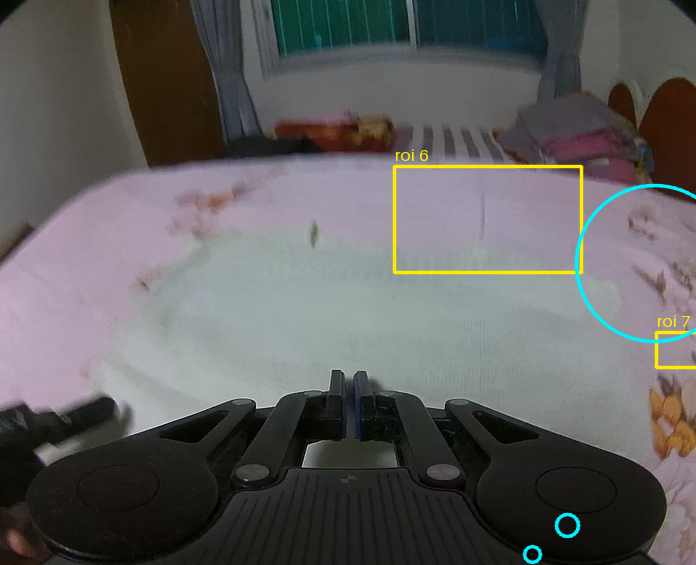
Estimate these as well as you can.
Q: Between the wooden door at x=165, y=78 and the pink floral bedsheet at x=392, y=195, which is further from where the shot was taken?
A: Seen from the camera, of the pink floral bedsheet at x=392, y=195 and the wooden door at x=165, y=78 the further one is the wooden door.
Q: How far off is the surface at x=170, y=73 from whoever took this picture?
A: Measured from the camera, the surface at x=170, y=73 is 1.484 m away.
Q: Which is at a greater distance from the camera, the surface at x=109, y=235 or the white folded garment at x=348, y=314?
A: As for the surface at x=109, y=235 and the white folded garment at x=348, y=314, the farther away is the surface at x=109, y=235.
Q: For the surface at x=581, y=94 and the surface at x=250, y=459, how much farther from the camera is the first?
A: The range offset of the surface at x=581, y=94 beyond the surface at x=250, y=459 is 0.942 m.
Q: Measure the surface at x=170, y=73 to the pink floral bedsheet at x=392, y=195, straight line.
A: Going straight from the surface at x=170, y=73 to the pink floral bedsheet at x=392, y=195 covers 2.168 m.
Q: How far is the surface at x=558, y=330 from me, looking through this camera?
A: The depth at the surface at x=558, y=330 is 0.183 m.
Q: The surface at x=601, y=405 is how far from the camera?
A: The camera sees the surface at x=601, y=405 at a depth of 0.139 m.
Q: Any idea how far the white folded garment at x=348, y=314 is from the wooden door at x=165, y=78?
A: Going straight from the white folded garment at x=348, y=314 to the wooden door at x=165, y=78 covers 2.322 m.
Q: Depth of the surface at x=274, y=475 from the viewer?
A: The surface at x=274, y=475 appears at a camera distance of 0.055 m.
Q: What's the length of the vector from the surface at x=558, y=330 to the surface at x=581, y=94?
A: Going straight from the surface at x=558, y=330 to the surface at x=581, y=94 covers 1.611 m.
